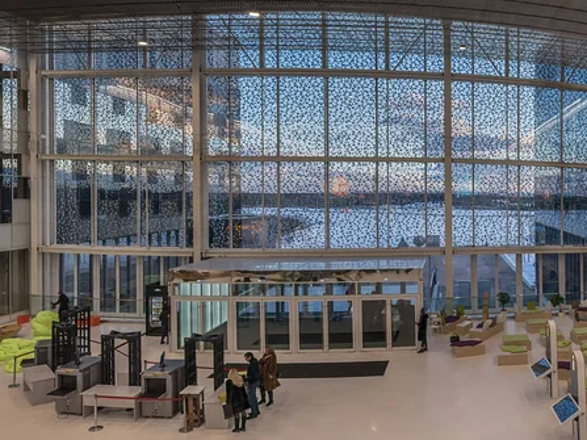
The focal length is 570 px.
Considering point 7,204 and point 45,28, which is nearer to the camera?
point 45,28

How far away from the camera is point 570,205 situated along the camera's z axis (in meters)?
21.3

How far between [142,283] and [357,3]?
12947 mm

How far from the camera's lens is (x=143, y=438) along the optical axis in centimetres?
966

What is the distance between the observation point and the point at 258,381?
10.7 metres

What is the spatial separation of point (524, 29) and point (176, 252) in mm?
13670

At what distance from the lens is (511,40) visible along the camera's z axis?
19045 mm

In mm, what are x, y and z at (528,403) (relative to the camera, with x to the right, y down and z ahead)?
(4555, 3561, 10945)

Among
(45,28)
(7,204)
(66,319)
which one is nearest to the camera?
(66,319)

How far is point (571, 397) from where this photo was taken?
917 centimetres

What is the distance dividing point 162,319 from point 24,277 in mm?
7138

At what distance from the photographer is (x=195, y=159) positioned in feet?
66.2

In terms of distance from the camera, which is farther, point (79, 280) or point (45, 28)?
point (79, 280)

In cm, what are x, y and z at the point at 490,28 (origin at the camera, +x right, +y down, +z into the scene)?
(634, -617, 1821)

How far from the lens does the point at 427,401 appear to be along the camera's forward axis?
1135cm

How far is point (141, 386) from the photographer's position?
36.3 ft

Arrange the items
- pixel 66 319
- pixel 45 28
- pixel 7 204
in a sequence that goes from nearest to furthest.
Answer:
pixel 66 319
pixel 45 28
pixel 7 204

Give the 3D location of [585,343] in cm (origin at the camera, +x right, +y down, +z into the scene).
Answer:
(762, 323, 1472)

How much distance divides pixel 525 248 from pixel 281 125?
32.7 ft

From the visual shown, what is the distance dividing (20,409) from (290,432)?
5.44 m

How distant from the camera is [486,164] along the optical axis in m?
20.4

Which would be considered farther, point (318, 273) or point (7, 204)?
point (7, 204)

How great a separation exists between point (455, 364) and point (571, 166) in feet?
36.2
